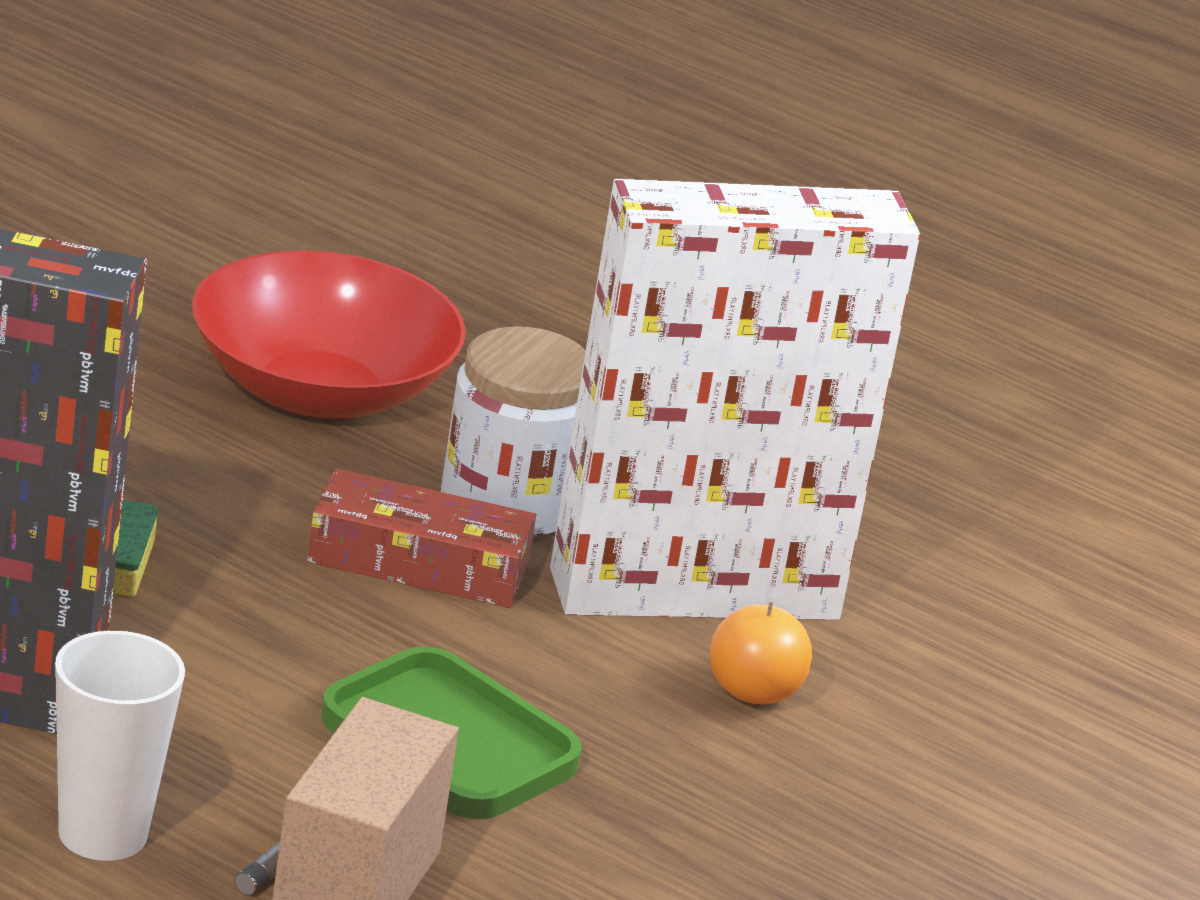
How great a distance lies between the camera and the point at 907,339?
2974mm

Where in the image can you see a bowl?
(327, 331)

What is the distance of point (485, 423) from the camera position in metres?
2.627

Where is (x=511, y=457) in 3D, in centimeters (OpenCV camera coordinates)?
(-5.5, 0.5, 263.2)

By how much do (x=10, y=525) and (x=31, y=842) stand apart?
17.7cm

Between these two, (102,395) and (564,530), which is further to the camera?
(564,530)

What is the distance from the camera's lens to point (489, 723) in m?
2.483

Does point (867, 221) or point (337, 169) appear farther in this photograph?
point (337, 169)

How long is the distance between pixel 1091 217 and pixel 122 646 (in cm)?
111.3

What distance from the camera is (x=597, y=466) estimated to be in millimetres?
2547

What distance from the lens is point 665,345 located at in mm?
2510

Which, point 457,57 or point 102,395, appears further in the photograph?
point 457,57

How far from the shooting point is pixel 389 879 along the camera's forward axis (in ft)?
7.456

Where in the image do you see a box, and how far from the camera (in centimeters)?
[421, 537], 258.6 centimeters

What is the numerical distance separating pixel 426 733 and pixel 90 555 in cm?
21.6

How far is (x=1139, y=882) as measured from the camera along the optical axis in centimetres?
244.5

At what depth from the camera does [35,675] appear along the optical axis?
2397 millimetres

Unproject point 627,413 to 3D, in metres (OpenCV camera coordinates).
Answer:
(0.017, -0.022, 2.531)

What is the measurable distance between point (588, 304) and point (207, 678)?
0.567 metres
